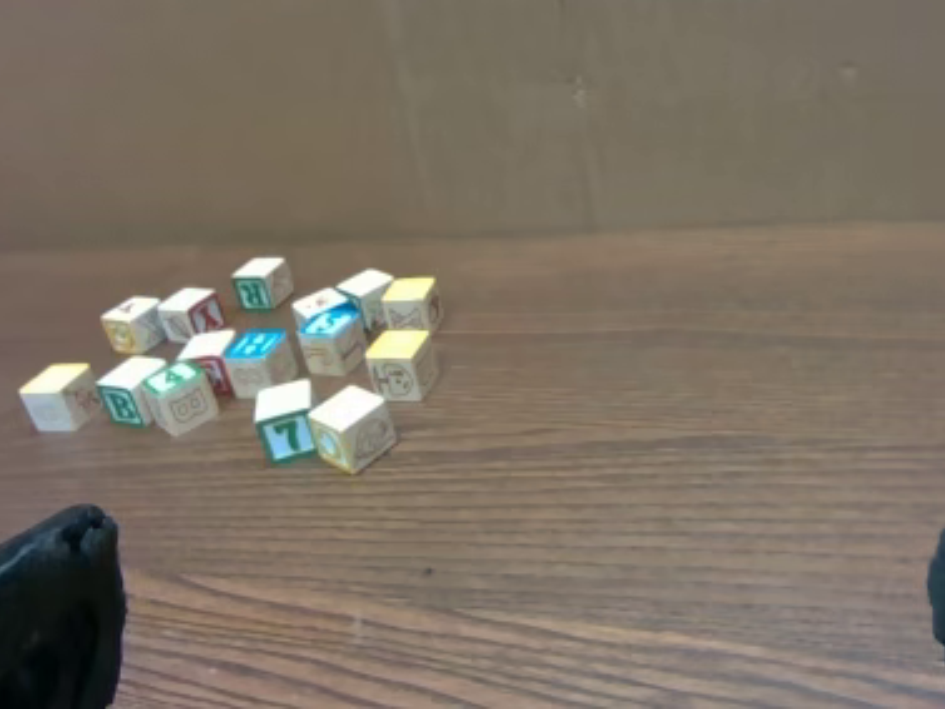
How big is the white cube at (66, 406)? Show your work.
Real size ~ 4.1 cm
Edge pixels: (50, 370), (76, 429)
Size in pixels = sqrt((76 - 50)**2 + (429 - 370)**2) = 64 px
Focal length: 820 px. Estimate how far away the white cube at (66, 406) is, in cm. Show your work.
Depth = focal length * real size / size in pixels = 820 * 4.1 / 64 = 52.5 cm
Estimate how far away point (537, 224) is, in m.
0.675
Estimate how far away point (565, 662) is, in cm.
29.7
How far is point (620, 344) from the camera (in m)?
0.494
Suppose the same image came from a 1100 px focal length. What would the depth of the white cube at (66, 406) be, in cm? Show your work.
Depth = focal length * real size / size in pixels = 1100 * 4.1 / 64 = 70.5 cm
